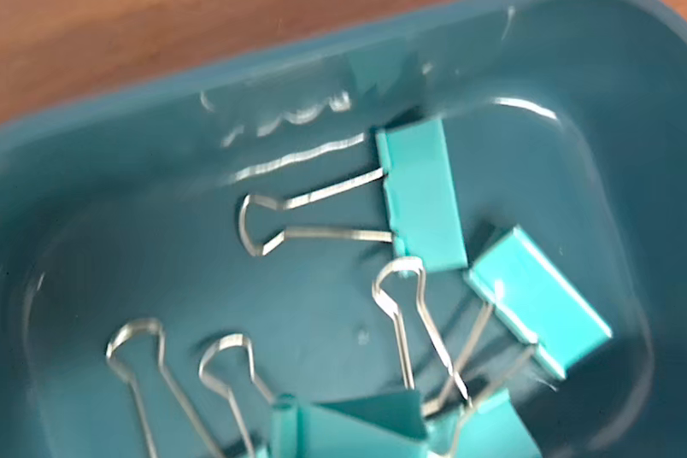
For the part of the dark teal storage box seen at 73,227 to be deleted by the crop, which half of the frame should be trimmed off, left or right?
left
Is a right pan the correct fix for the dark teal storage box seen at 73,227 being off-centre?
no
